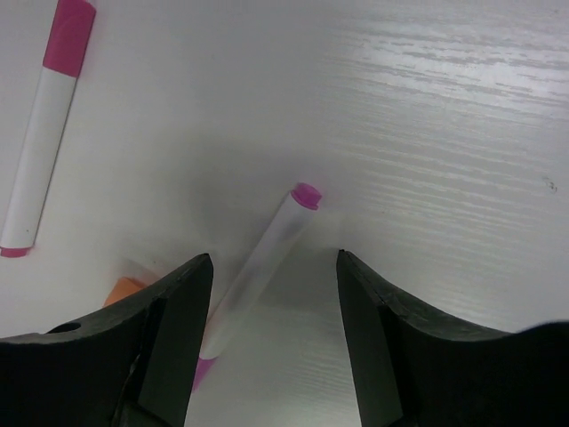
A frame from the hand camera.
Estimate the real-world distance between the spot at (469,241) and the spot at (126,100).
6.1 inches
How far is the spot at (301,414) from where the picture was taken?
6.7 inches
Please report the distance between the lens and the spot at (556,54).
4.8 inches
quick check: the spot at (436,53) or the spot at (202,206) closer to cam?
the spot at (436,53)
